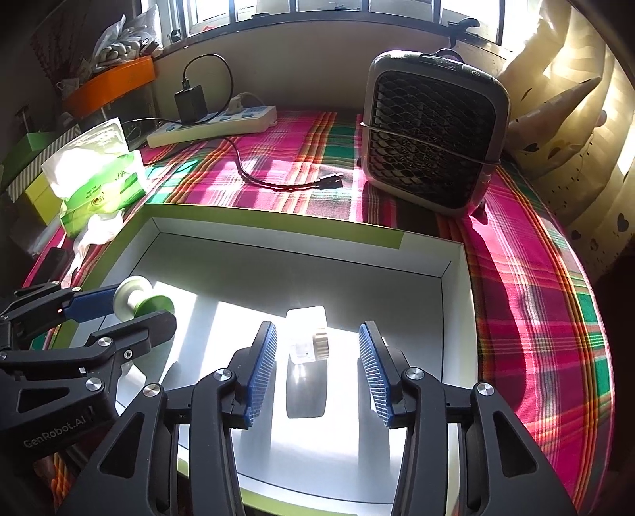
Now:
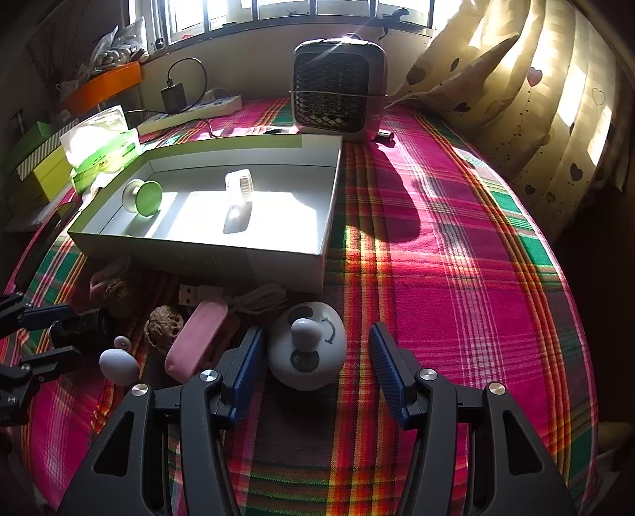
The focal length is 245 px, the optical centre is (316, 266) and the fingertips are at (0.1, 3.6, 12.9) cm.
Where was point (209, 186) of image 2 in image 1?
[248, 294]
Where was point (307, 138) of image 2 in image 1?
[410, 238]
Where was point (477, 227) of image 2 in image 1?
[568, 368]
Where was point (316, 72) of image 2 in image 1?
[412, 106]
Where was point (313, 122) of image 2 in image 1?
[396, 180]
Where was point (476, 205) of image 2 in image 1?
[569, 326]
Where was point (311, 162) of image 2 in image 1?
[406, 267]
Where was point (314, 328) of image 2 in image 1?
out of view
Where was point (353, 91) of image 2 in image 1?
[463, 149]
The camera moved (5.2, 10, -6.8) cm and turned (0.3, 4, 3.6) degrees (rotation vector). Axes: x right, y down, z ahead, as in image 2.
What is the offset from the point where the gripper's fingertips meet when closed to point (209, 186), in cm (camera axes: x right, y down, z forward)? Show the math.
Match in image 1: (248, 294)
Lens distortion: too large to triangulate
Depth ≈ 21.4 cm
Right of the camera ≈ -10.4 cm
Down from the camera ≈ -7.8 cm
From the fingertips = (right, down, depth) − fingertips = (-10.4, -7.8, 21.4) − (0.1, 3.6, 12.9) = (-10.5, -11.4, 8.5) cm
Between the fingers? no
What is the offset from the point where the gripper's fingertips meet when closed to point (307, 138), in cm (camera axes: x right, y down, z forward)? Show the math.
Match in image 1: (410, 238)
Lens distortion: too large to triangulate
Depth ≈ 20.4 cm
Right of the camera ≈ -0.8 cm
Down from the camera ≈ -11.8 cm
From the fingertips = (right, down, depth) − fingertips = (-0.8, -11.8, 20.4) − (0.1, 3.6, 12.9) = (-0.9, -15.4, 7.5) cm
Between the fingers? no
